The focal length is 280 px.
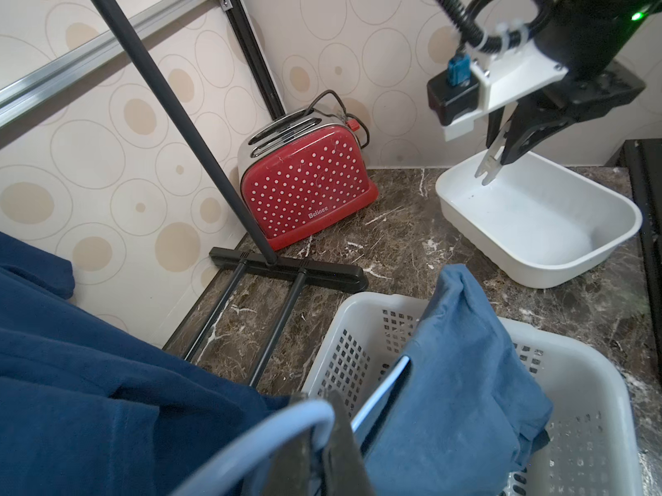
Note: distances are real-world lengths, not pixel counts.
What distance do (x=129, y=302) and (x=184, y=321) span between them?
0.114 metres

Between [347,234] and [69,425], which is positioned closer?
[69,425]

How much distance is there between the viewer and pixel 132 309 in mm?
536

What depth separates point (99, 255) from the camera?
478mm

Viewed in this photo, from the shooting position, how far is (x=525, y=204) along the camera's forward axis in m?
0.502

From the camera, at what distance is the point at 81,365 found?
0.148m

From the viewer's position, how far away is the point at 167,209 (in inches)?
22.54

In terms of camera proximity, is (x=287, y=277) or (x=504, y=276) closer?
(x=504, y=276)

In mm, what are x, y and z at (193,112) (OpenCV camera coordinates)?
(-301, -278, 591)

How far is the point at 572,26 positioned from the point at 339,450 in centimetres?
29.0

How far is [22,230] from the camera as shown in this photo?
1.277ft

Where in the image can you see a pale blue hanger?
(260, 434)

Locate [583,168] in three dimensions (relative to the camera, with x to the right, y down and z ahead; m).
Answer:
(0.452, -0.135, 0.525)

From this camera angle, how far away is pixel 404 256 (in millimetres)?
515

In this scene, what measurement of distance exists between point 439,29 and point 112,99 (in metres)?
0.594

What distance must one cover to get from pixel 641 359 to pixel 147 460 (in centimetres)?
48.2

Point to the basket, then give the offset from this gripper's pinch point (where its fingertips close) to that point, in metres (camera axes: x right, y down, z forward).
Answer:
(591, 378), offset (0.226, 0.054, 0.154)

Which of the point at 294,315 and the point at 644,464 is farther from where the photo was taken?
the point at 294,315

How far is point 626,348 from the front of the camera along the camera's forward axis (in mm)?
341
